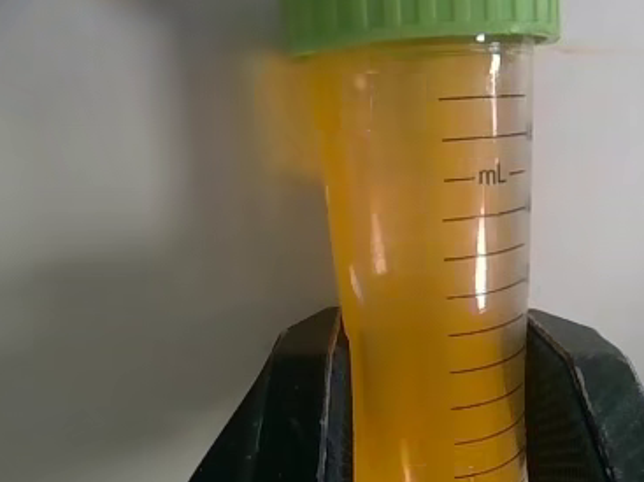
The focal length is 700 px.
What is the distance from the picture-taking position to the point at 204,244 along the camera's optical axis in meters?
0.098

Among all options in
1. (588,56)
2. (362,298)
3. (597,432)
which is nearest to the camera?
(597,432)

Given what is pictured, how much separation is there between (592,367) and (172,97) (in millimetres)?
63

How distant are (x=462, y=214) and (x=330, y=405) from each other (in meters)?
0.028

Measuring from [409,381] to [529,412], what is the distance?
18mm

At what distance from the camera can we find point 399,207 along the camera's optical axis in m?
0.083

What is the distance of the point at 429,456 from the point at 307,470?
0.095 ft

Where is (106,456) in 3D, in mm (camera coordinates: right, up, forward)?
(-30, -30, 97)

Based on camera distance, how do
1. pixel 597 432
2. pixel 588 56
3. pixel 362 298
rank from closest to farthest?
pixel 597 432 → pixel 362 298 → pixel 588 56

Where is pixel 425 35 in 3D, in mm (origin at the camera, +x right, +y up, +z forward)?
(11, 22, 76)

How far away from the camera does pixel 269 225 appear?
0.101 meters

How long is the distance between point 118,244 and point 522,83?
0.056 metres

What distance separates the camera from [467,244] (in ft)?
0.272

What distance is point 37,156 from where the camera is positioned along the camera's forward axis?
0.090m

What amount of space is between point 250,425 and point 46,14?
0.187ft

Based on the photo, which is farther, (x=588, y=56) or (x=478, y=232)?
(x=588, y=56)

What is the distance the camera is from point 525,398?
3.59 inches

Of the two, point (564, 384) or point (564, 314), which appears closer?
point (564, 384)

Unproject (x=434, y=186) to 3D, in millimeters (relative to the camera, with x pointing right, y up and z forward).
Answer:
(13, 6, 82)

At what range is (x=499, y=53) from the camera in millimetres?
81

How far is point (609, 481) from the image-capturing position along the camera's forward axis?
60 millimetres

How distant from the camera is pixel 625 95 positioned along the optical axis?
119 millimetres
